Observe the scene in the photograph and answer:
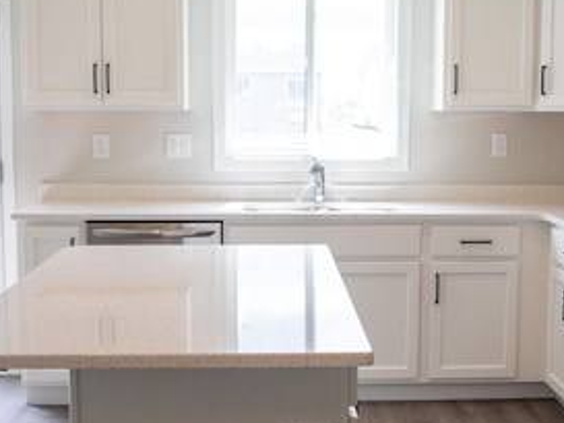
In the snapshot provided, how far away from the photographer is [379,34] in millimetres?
4767

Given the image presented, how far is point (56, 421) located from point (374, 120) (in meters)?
2.12

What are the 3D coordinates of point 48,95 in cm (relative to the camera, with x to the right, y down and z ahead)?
(-107, -53, 442)

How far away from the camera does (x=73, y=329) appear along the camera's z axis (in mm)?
1986

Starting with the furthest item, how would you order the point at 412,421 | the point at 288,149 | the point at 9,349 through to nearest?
the point at 288,149 > the point at 412,421 > the point at 9,349

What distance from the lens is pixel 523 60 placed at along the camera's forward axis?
4376 millimetres

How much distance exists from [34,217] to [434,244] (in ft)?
5.80

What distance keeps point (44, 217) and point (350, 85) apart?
1656 millimetres

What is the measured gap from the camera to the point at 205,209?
4325mm

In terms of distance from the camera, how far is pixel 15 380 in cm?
473

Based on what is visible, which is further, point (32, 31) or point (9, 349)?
point (32, 31)

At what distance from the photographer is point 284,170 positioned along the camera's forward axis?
186 inches

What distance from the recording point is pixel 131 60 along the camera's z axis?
14.4 ft

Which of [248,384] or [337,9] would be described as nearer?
[248,384]

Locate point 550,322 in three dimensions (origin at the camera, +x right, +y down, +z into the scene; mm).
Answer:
(1208, 501, 4138)

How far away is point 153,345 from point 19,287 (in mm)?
736

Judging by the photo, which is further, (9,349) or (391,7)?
(391,7)

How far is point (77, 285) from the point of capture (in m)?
2.47

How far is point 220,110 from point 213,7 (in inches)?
19.8

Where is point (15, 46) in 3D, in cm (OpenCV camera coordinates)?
(-129, -80, 469)

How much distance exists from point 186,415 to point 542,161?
10.4 ft

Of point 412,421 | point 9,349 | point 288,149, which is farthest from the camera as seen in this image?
point 288,149

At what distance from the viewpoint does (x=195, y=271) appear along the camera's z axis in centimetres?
269
